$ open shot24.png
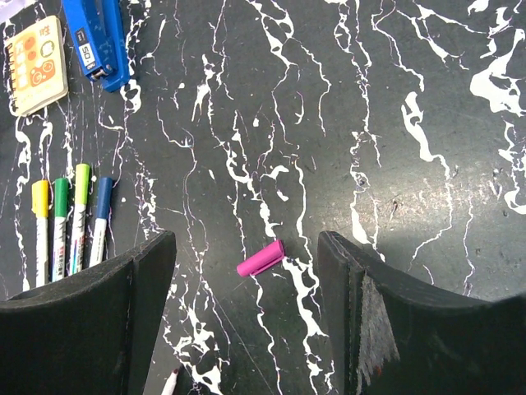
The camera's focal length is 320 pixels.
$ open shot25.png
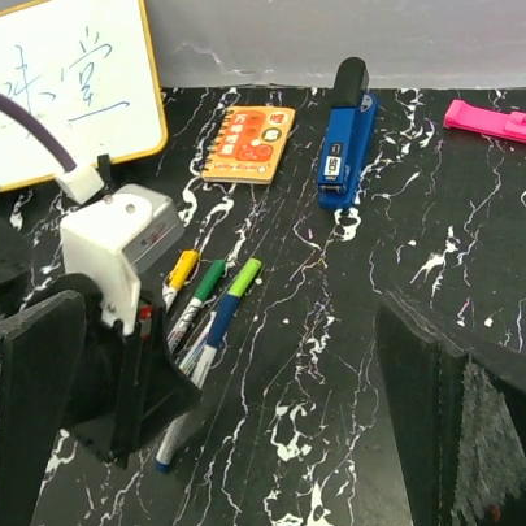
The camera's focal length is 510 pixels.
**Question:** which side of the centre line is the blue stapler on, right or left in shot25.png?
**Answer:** right

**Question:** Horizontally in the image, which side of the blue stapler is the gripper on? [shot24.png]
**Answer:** right

